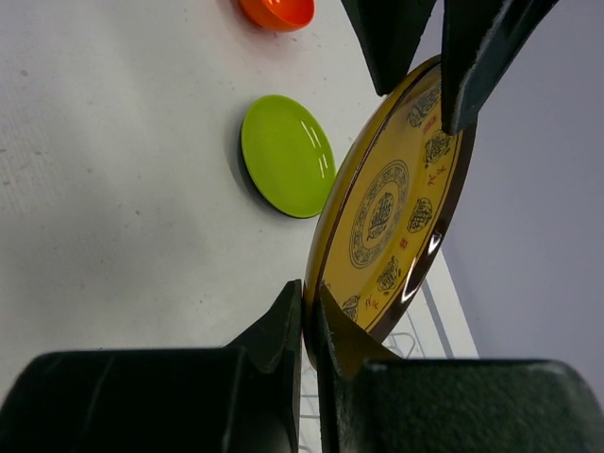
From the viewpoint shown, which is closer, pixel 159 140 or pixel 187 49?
pixel 159 140

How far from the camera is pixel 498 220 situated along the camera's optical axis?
65.2 cm

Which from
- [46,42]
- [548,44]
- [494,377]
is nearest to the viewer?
[494,377]

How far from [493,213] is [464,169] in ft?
1.638

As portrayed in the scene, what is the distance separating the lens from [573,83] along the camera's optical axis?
529 mm

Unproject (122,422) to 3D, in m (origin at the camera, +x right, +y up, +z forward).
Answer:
(-0.015, -0.016, 0.030)

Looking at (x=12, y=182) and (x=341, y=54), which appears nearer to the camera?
(x=12, y=182)

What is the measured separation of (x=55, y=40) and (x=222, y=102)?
158 mm

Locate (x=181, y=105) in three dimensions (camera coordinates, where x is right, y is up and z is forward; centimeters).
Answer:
(-13.1, 13.0, 37.7)

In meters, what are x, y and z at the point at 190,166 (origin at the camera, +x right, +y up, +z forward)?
(-0.119, 0.066, 0.370)

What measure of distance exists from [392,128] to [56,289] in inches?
10.47

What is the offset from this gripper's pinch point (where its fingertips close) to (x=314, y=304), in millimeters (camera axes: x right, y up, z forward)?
(3, -3, -39)

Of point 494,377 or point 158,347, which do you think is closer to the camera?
point 494,377

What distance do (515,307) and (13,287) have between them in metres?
0.731

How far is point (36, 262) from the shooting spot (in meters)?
0.267

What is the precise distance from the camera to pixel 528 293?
25.87 inches

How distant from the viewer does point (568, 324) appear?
24.88 inches

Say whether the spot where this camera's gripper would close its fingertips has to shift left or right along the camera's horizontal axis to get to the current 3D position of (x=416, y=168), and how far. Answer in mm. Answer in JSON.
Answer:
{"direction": "right", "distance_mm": 57}

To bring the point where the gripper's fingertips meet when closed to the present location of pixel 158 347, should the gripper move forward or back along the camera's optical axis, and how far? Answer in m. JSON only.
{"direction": "forward", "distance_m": 0.165}

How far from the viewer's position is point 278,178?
0.436 metres

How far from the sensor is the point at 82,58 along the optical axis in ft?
1.044

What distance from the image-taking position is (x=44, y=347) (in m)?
0.261

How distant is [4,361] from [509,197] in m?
0.683

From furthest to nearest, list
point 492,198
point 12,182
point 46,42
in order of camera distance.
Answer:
point 492,198, point 46,42, point 12,182

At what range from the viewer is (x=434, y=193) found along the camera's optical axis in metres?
0.214

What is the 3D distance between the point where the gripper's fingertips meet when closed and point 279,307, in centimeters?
4.1

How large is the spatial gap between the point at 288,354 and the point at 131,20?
15.83 inches
